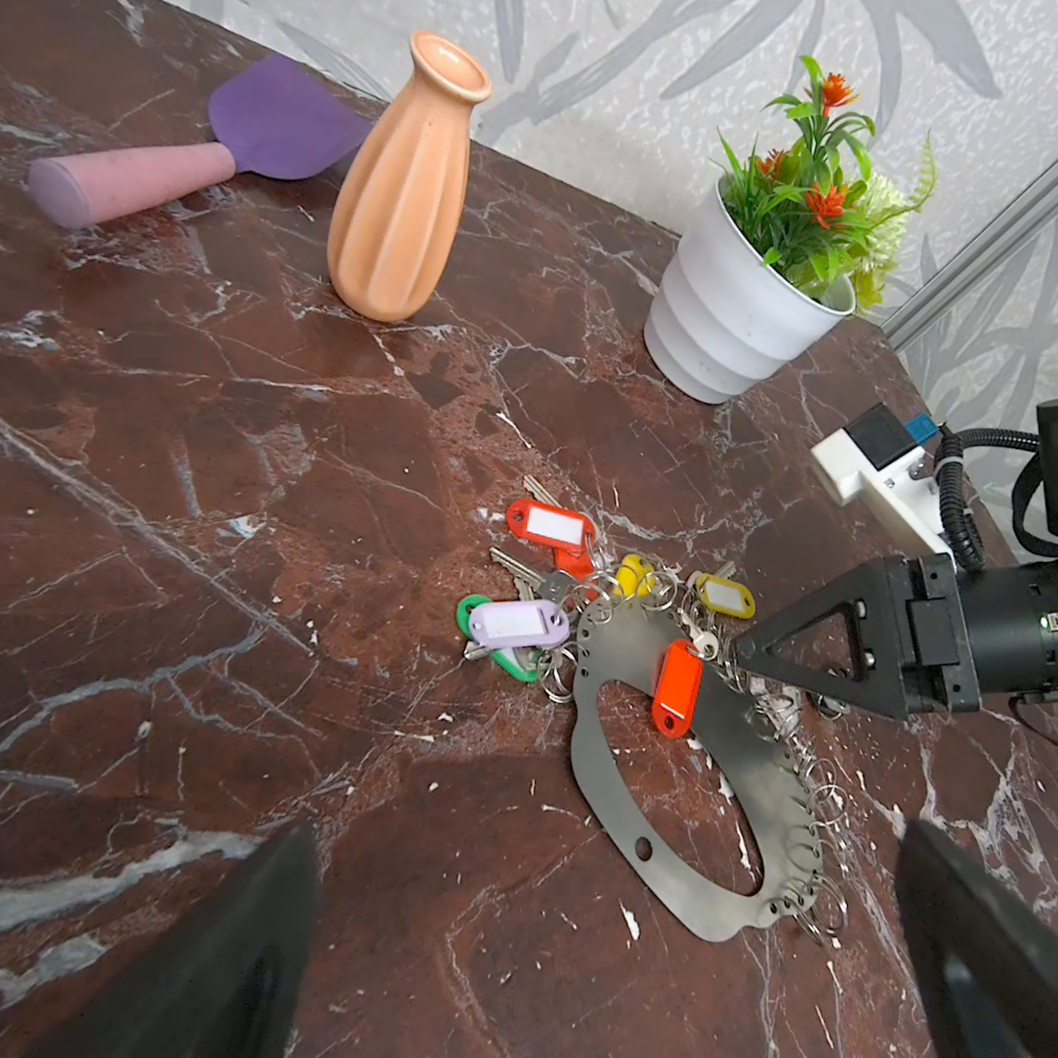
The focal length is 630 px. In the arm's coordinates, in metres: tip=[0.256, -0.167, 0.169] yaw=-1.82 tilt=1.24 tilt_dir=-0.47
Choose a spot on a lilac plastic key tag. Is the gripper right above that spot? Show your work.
Lilac plastic key tag: at (523, 620)
Where the gripper would land: (323, 981)
Offset right in the image ~ 0.053 m
Offset up in the image ~ 0.131 m
Image right, in the arm's axes = (cos(yaw), sin(yaw)) = (cos(-1.82), sin(-1.82)) = (-0.247, -0.969)
Image up, in the arm's axes = (-sin(yaw), cos(yaw)) = (0.969, -0.247)
Move = offset right * image right + offset up * image up = 0.053 * (-0.247, -0.969) + 0.131 * (0.969, -0.247) = (0.114, -0.084) m
Target = tip + move = (0.256, -0.167) + (0.114, -0.084) = (0.370, -0.251) m
Distance to move = sqrt(0.114**2 + (-0.084)**2) = 0.142 m
Lined up (within 0.02 m)? 0.142 >= 0.02, so no
